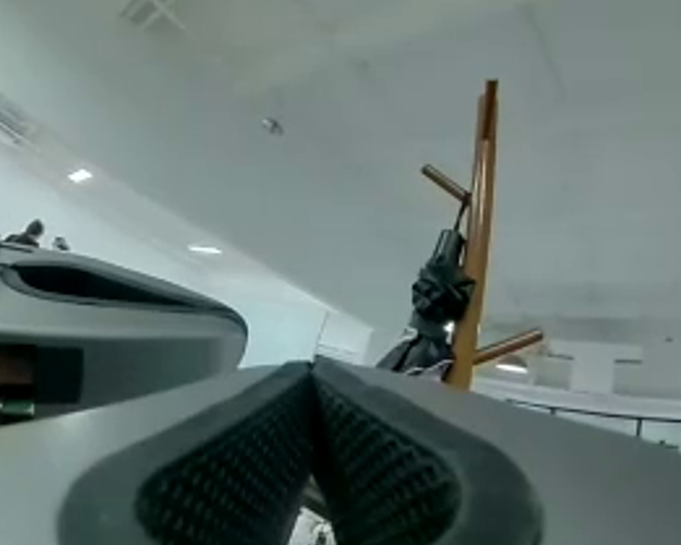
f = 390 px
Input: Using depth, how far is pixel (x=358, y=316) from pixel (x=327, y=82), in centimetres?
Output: 342.5 centimetres.
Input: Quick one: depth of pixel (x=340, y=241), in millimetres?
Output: 5086 millimetres.
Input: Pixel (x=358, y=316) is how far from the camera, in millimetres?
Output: 5756 millimetres.
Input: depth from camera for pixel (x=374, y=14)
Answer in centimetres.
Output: 247.4 centimetres.
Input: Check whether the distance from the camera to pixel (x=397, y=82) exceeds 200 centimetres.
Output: Yes.
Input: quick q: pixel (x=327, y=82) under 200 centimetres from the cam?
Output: No.
